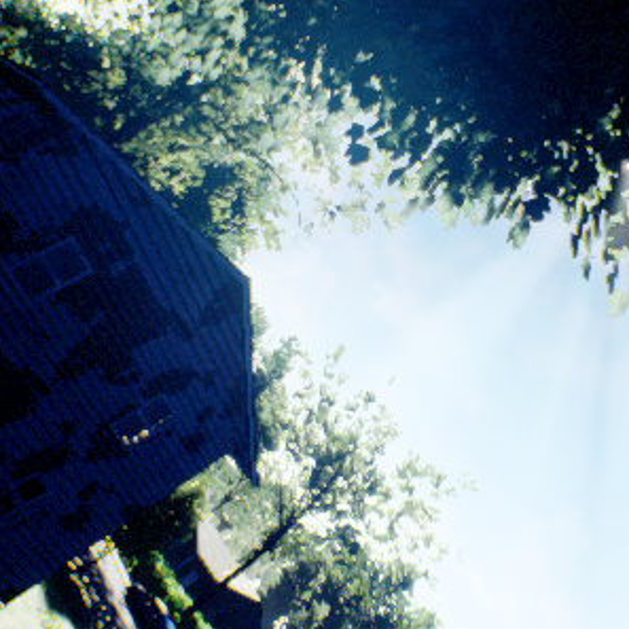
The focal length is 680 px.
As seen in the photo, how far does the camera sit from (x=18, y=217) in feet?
49.2

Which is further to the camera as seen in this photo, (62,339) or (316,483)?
(316,483)

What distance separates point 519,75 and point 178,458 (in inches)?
650

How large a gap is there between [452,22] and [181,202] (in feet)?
164

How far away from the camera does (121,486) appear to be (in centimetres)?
1911

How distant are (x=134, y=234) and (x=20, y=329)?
329 cm

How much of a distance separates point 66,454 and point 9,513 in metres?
2.01

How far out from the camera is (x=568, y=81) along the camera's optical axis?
5054 mm

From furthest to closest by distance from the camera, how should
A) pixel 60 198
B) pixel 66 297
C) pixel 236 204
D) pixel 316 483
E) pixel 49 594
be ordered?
pixel 236 204, pixel 316 483, pixel 49 594, pixel 66 297, pixel 60 198

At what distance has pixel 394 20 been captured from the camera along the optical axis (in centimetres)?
509

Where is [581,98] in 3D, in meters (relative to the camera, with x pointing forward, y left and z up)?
(4.73, -1.97, 1.60)

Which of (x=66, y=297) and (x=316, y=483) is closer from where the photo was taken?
(x=66, y=297)

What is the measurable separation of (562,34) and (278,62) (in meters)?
6.78

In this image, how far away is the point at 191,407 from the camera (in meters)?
19.3

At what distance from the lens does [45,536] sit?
18542 mm

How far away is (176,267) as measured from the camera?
56.8ft

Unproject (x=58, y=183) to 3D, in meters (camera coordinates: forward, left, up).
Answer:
(15.10, 5.51, 2.93)

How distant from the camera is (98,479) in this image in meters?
18.7

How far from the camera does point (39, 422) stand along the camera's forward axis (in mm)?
17157

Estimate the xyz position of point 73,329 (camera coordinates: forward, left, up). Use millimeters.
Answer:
(16628, 5637, -262)

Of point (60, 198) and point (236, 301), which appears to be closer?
point (60, 198)

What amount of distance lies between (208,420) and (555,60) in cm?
1616

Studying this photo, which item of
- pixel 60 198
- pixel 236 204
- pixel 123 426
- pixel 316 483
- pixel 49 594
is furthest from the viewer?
pixel 236 204
